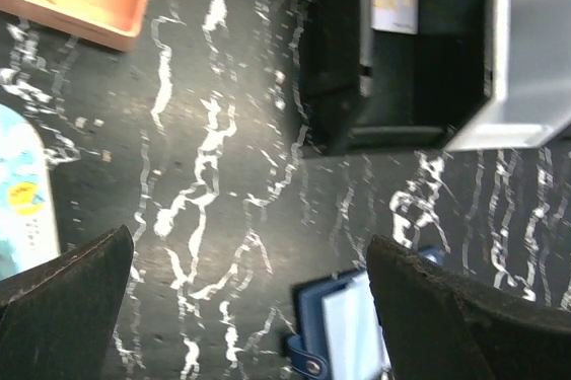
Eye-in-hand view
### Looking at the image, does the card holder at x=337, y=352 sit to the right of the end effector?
yes

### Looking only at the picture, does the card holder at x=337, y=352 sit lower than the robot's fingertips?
yes

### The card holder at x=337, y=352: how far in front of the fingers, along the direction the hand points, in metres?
0.029

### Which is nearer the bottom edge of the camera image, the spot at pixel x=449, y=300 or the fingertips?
the spot at pixel x=449, y=300

